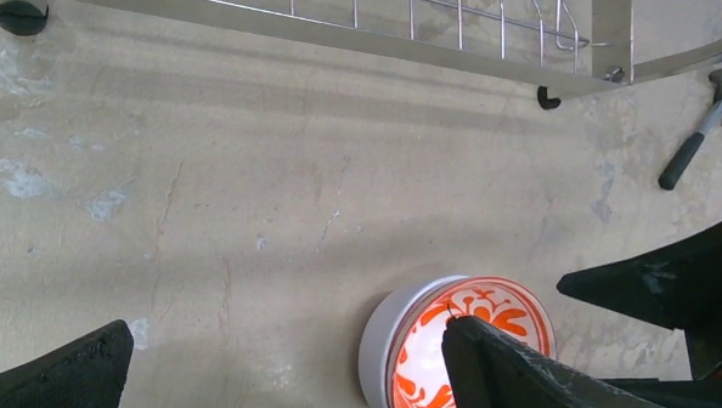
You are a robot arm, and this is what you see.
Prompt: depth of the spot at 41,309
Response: Approx. 23.7 cm

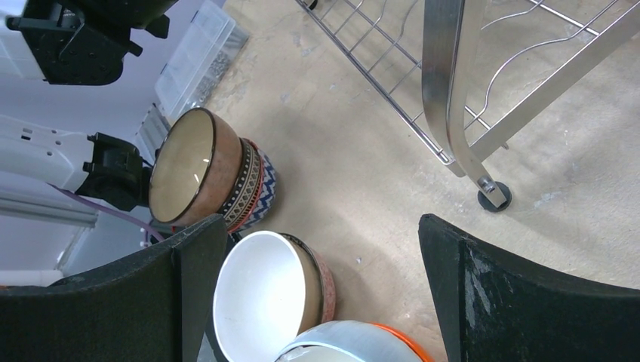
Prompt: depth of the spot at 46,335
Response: Approx. 5.5 cm

